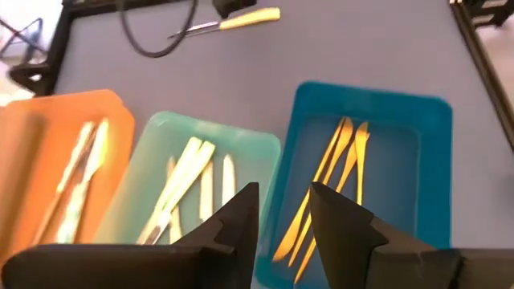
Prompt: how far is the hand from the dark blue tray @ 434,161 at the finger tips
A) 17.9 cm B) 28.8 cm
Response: B)

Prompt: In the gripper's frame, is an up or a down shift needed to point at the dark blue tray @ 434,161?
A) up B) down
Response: B)

